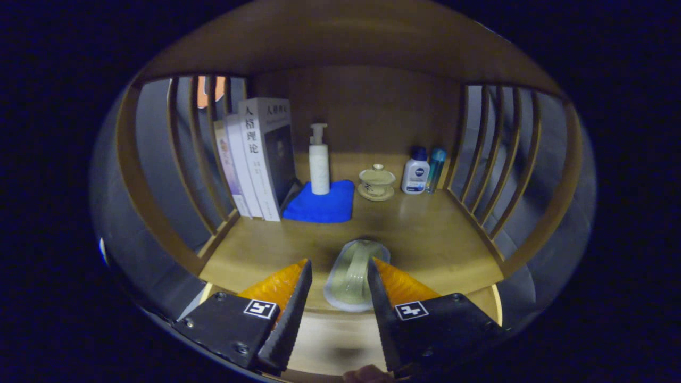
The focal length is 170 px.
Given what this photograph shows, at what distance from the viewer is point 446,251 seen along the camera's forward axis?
0.250 meters

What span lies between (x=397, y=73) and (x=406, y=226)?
1.305 feet

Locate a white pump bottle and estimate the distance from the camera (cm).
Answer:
[318,159], 36.8 cm

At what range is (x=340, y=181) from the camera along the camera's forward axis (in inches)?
17.63

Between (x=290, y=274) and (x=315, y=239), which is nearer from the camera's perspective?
(x=290, y=274)

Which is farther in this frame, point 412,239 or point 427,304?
point 412,239

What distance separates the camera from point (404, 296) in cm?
8.2

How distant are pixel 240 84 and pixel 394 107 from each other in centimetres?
37.8

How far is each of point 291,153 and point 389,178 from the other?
242mm

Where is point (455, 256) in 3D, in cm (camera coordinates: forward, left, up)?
(23.5, -19.2, -12.5)

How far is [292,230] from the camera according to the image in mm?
306

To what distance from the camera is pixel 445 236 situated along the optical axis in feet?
0.928

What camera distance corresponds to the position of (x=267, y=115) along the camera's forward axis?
0.782 feet

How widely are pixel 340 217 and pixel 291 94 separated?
1.124ft

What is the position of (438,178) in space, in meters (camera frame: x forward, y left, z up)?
(0.414, -0.253, 0.050)

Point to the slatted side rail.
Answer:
[197, 154]

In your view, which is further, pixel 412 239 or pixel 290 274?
pixel 412 239

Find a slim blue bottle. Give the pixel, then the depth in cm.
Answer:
(435, 168), 39.7 cm

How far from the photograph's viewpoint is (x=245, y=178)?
27.4 centimetres

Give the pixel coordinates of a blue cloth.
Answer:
(322, 204)

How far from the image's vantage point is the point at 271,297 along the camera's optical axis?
0.260 ft

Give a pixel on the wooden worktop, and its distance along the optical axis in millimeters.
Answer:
(426, 234), 294 millimeters
